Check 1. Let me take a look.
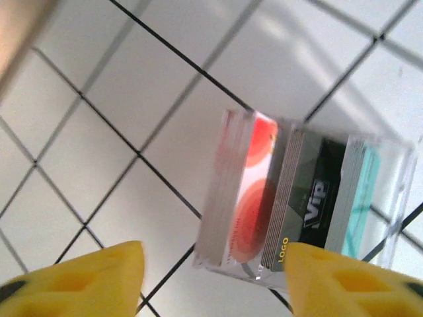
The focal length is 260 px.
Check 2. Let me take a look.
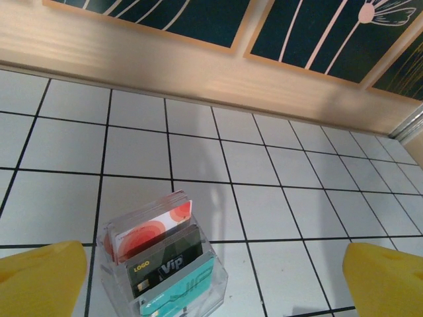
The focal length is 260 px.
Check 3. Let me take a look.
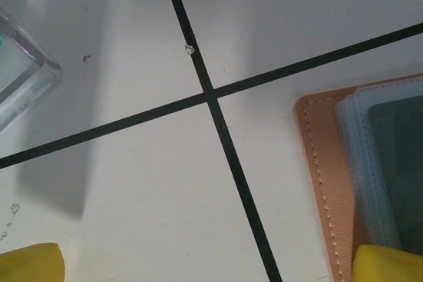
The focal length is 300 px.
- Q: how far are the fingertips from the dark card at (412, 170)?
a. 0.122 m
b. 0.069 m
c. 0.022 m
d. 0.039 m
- b
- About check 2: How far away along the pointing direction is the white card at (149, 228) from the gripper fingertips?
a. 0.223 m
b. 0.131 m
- b
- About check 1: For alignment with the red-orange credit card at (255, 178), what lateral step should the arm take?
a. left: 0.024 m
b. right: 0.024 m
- b
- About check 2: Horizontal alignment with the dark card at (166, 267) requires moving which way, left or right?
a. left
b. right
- a
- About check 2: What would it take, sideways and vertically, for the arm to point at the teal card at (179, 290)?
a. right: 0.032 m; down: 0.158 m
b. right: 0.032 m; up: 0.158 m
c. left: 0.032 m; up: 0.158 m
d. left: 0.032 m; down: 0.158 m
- d
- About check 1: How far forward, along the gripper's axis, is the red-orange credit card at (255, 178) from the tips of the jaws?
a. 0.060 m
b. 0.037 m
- a
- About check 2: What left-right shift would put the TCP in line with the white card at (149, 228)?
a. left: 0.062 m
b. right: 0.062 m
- a
